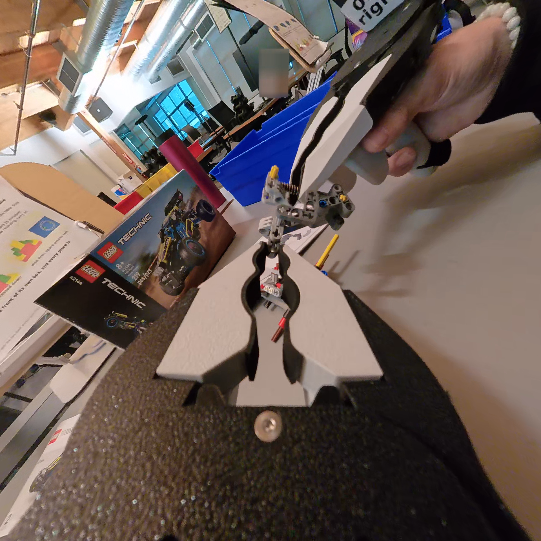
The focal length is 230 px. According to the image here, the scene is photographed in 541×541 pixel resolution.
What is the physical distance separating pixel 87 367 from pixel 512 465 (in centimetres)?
52.0

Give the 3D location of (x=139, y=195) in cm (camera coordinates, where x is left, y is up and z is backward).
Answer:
(95.8, 54.7, -166.5)

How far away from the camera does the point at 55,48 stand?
387.0cm

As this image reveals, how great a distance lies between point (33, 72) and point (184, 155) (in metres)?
5.821

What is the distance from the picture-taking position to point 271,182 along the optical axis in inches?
5.64

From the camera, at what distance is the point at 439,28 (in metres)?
0.160

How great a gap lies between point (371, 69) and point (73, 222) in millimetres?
447

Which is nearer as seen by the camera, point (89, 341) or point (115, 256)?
point (115, 256)

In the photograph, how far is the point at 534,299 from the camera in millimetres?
132

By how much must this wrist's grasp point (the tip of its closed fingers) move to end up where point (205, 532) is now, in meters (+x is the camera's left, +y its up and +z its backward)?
(0.011, -0.057, 0.116)

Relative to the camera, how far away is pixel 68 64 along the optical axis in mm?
3782

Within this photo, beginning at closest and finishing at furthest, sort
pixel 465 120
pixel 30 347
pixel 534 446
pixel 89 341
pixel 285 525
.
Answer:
1. pixel 285 525
2. pixel 534 446
3. pixel 465 120
4. pixel 30 347
5. pixel 89 341

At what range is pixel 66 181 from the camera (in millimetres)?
386

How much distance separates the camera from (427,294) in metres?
0.168

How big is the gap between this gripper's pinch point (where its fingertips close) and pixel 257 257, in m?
0.035

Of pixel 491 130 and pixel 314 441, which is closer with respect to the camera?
pixel 314 441

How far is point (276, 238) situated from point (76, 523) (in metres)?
0.122

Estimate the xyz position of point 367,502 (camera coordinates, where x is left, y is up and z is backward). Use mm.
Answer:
(-17, -41, -40)

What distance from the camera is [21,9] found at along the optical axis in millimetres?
2989

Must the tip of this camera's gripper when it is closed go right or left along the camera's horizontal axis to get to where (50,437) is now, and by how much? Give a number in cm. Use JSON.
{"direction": "left", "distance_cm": 30.0}

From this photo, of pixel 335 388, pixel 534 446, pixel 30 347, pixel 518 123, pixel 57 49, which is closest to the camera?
pixel 335 388

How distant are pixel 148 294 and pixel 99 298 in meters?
0.054

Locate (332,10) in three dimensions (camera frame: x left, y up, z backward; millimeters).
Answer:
(-1175, 4917, -4293)

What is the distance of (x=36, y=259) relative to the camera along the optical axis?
0.330 m

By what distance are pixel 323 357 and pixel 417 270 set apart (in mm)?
158

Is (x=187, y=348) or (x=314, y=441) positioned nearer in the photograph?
(x=314, y=441)

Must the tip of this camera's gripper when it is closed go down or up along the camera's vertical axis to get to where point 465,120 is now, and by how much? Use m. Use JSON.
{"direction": "up", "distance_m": 0.106}
